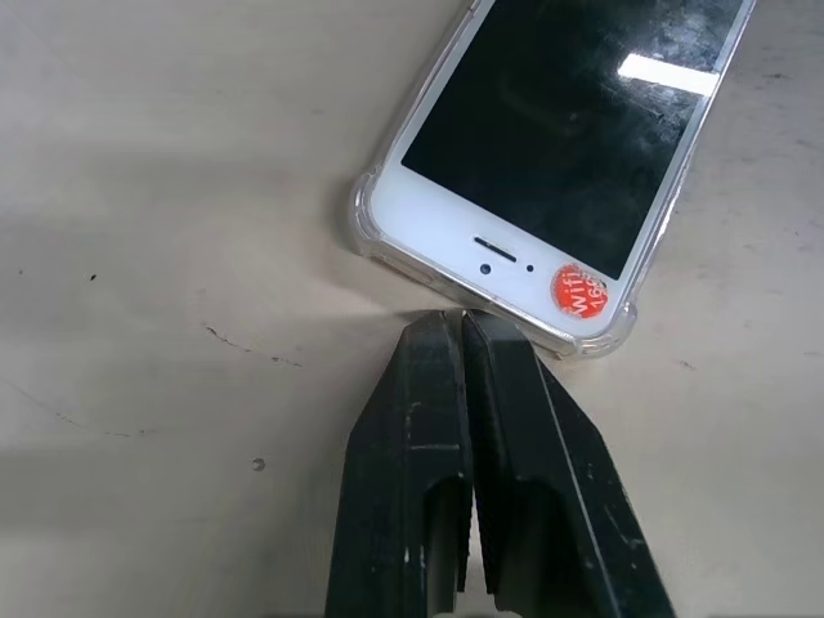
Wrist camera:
The width of the small red sticker is 1.1 cm.
